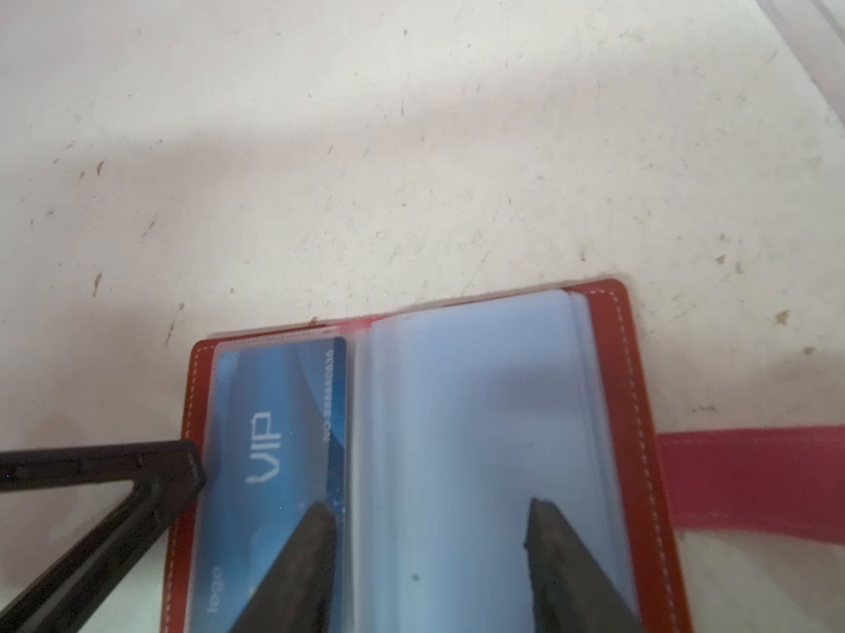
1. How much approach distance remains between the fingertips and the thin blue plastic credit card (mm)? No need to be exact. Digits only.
60
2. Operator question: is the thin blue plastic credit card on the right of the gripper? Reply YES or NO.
NO
